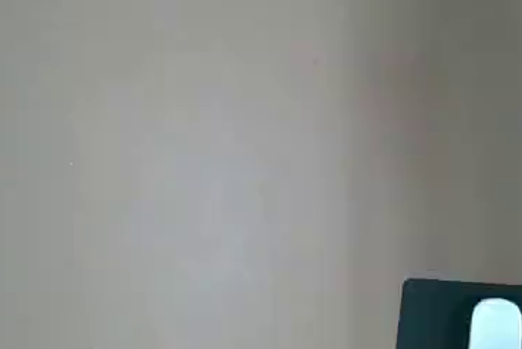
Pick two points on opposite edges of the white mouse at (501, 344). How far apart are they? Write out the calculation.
Physical size ~ 6.0 cm
Endpoints: (468, 341), (521, 347)
Apparent size = sqrt((521 - 468)**2 + (347 - 341)**2) = 53 px
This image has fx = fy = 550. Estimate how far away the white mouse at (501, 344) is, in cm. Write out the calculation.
Distance = focal length * physical size / apparent size = 550 * 6.0 / 53 = 62.3 cm
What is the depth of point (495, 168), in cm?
59.9
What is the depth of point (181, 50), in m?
0.585
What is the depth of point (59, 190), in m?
0.619
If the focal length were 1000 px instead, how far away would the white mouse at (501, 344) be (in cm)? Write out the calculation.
Distance = focal length * physical size / apparent size = 1000 * 6.0 / 53 = 113.2 cm
